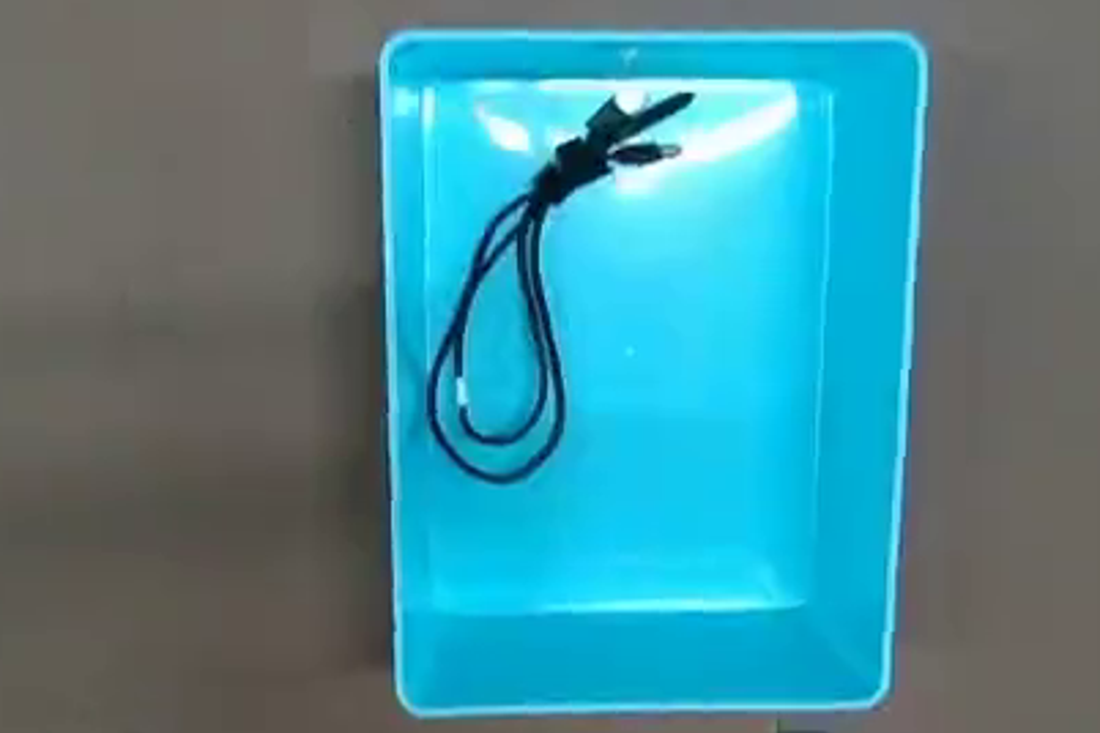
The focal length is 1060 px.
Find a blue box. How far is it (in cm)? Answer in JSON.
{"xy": [696, 559], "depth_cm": 60.1}
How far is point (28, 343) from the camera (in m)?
0.573
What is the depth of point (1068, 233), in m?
0.575
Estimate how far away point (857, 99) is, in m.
0.536
